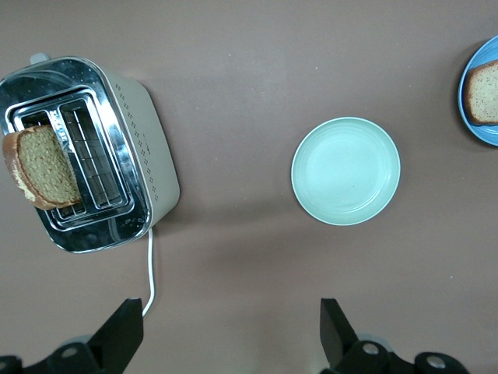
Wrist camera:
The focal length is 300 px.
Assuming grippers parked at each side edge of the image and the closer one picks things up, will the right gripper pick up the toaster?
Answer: no
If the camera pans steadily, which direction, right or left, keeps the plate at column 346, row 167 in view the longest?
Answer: right
